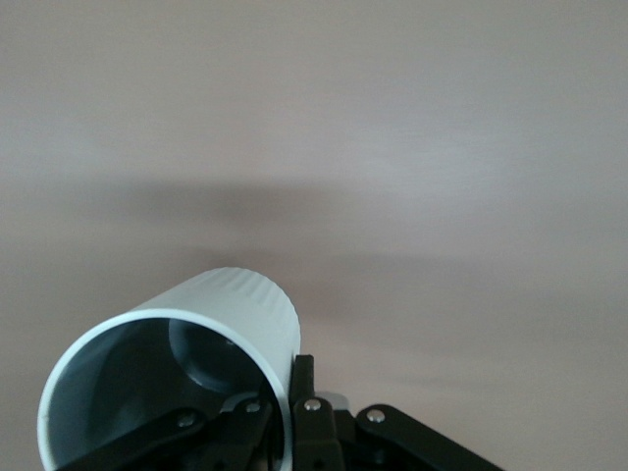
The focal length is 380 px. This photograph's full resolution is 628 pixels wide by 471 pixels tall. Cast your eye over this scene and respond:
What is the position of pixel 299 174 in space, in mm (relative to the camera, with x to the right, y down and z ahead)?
(-13, -48, 291)

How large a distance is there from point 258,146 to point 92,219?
14.7cm

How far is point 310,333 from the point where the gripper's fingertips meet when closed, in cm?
14.9

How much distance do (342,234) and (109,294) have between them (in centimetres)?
20.0

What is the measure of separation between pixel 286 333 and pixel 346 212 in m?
0.142

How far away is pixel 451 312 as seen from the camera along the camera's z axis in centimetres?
30.4

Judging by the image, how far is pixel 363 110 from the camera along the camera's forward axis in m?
0.282

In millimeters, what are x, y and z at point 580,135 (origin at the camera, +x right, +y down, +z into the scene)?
(196, -75, 279)

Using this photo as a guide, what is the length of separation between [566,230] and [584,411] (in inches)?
6.09

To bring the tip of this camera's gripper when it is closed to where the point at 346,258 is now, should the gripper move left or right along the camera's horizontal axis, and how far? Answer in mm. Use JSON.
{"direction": "right", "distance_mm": 35}

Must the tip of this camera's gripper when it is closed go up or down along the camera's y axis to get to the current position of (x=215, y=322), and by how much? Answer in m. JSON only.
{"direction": "up", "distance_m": 0.031}

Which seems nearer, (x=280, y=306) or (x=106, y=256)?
(x=280, y=306)

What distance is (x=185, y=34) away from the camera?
278 mm

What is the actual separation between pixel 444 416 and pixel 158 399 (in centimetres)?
24.0

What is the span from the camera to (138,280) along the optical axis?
31.0 cm

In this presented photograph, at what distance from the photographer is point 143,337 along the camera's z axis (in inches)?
7.24

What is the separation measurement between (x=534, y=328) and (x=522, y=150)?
0.463 ft

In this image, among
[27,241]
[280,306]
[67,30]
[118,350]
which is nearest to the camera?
[118,350]

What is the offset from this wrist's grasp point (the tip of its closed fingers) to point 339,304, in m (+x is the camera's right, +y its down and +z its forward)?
(0.029, -0.005, 0.143)

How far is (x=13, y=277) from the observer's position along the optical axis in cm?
31.4

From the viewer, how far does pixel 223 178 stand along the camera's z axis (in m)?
0.294

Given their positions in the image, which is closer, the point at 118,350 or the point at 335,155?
the point at 118,350

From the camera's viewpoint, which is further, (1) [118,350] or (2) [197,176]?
(2) [197,176]

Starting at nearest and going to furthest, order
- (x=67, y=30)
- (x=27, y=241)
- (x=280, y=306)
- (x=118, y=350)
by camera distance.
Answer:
1. (x=118, y=350)
2. (x=280, y=306)
3. (x=67, y=30)
4. (x=27, y=241)

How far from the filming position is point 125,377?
0.556 ft

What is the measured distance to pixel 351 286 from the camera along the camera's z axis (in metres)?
0.303

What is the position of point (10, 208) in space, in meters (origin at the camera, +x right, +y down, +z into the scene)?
(-0.248, -0.023, 0.305)
